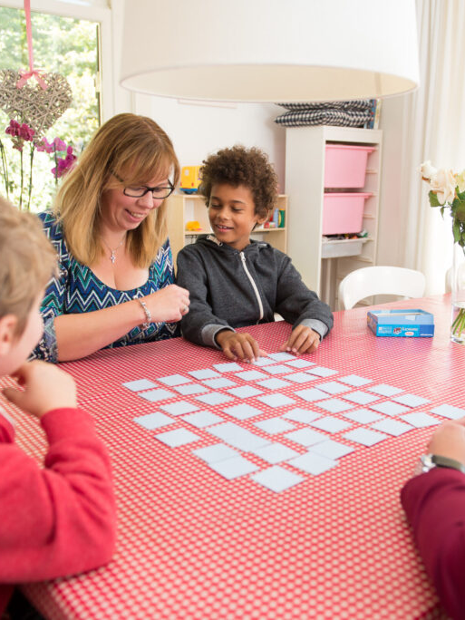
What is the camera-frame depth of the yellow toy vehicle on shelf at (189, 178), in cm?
369.5
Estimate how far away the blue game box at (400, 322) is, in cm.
190.3
